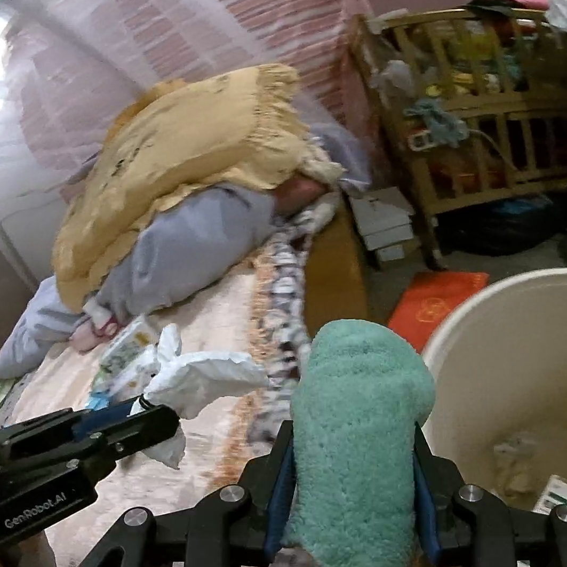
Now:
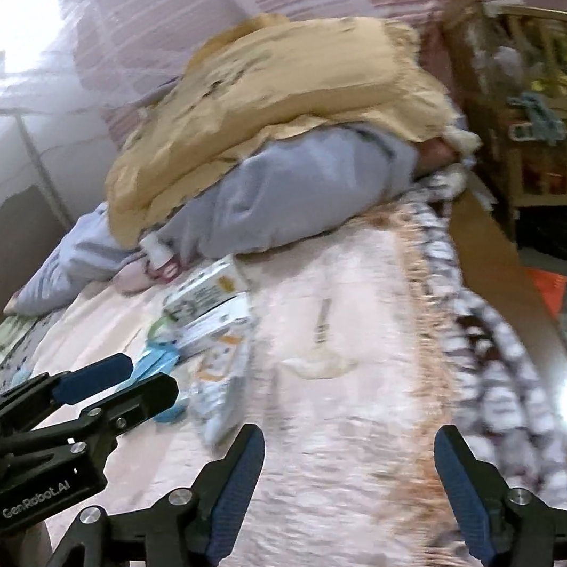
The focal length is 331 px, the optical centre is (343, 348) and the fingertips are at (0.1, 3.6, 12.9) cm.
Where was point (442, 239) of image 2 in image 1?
[290, 275]
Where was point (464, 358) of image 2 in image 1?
[279, 379]
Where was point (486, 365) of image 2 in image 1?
[285, 383]
